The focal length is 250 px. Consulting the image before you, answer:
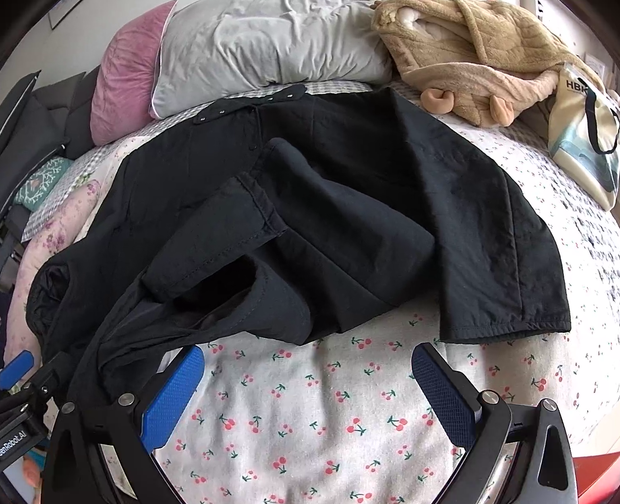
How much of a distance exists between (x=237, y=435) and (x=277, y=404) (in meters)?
0.047

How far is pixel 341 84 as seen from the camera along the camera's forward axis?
0.574 m

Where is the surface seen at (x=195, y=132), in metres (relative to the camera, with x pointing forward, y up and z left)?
(0.410, 0.239, 0.222)

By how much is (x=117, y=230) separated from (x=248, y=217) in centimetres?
36.5

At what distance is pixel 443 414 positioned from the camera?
7.1 cm

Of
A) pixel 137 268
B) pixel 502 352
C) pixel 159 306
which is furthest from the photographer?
pixel 137 268

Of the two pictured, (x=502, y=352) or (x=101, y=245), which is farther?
(x=101, y=245)

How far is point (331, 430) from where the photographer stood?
0.154 meters

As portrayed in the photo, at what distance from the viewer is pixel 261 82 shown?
0.586m

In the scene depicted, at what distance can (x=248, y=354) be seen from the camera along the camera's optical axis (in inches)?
8.24

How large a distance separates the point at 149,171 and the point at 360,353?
0.460m

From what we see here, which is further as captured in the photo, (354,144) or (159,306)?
(354,144)

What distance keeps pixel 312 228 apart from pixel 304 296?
0.181ft

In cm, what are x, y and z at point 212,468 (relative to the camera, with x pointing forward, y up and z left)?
(14.0, -18.5, 8.5)

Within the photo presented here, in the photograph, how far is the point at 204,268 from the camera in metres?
0.125

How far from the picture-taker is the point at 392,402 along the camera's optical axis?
15.9 cm

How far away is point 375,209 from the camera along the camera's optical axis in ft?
0.564

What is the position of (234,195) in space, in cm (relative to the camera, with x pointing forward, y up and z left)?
(13.9, 3.4, 4.4)

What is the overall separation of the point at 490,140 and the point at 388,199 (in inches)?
10.50

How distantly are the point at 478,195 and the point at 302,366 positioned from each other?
0.785ft

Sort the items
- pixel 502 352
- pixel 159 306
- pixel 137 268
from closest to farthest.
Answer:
pixel 159 306
pixel 502 352
pixel 137 268

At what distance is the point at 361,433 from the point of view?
0.149 meters

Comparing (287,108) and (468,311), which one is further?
(287,108)
